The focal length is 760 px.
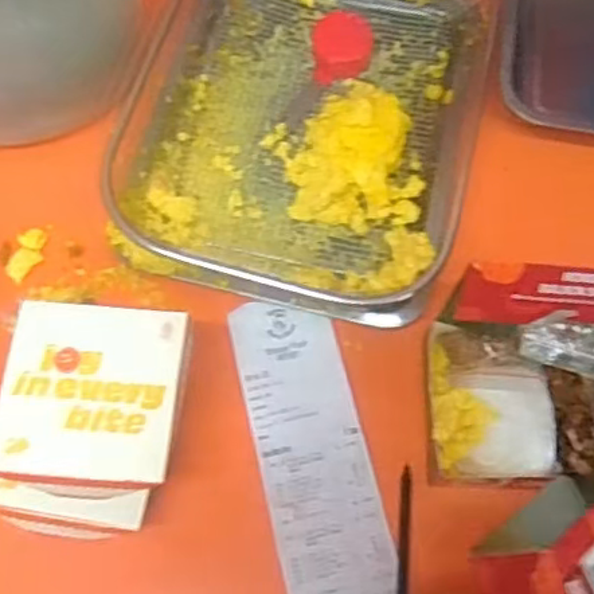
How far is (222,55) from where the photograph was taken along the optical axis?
69.7 cm

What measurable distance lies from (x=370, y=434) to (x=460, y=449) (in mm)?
73

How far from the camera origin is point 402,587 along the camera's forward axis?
0.544 metres

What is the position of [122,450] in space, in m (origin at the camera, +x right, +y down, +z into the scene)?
(-0.106, 0.092, 0.475)

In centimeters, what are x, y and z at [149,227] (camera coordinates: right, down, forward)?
(-11.8, -5.6, 60.8)

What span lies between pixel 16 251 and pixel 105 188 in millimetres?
104

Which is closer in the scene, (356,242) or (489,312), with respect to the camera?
(489,312)

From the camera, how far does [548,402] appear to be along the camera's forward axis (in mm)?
552

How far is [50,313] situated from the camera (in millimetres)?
502

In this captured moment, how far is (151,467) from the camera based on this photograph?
1.557 feet

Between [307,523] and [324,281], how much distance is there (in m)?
0.177

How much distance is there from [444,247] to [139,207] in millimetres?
245

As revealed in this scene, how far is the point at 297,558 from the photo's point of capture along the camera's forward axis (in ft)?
1.801

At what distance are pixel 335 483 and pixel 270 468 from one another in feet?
0.157

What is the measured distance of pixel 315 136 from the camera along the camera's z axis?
0.651 meters

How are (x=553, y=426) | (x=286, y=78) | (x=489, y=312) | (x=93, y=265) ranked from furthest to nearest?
(x=286, y=78) → (x=93, y=265) → (x=553, y=426) → (x=489, y=312)

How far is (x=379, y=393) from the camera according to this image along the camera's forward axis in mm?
594

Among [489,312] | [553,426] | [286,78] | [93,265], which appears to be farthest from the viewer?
[286,78]

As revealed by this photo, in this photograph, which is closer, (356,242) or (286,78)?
(356,242)

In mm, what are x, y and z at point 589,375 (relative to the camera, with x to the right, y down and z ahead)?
(203, 54, 532)

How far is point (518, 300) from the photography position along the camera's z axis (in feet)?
1.561

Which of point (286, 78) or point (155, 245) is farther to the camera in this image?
point (286, 78)

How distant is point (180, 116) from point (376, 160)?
17.9cm
